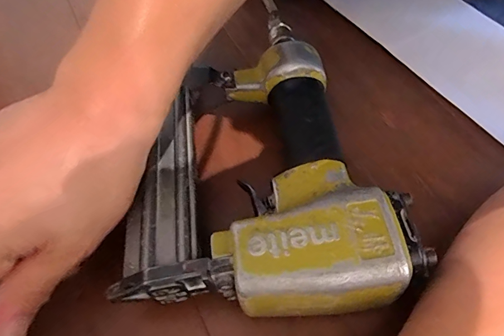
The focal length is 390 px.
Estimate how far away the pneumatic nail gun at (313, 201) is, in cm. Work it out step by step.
Edges: (124, 257), (438, 259)
Physical size ≈ 20.9 cm
Apparent size = √((438 − 124)² + (259 − 257)²) = 314 px
Distance = focal length × physical size / apparent size = 390 × 20.9 / 314 = 26.0 cm
